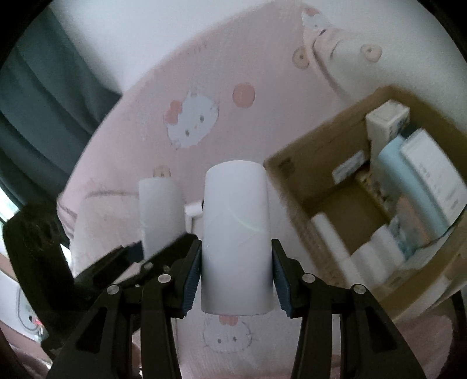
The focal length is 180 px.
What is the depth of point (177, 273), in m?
0.086
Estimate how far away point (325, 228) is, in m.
0.306
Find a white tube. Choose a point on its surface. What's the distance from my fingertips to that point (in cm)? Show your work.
Where the fingertips would meet: pixel (234, 245), depth ≈ 12.9 cm
White tube: pixel (236, 233), depth ≈ 10.3 cm
Ahead = object depth − fingertip depth = 10.3 − 12.9 = -2.6 cm
Right of the fingertips ≈ 0.1 cm
Down from the fingertips ≈ -1.5 cm
Distance = √(ahead² + right² + down²) = √((-2.6)² + 0.1² + (-1.5)²) = 3.0 cm
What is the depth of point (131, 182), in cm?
55.8
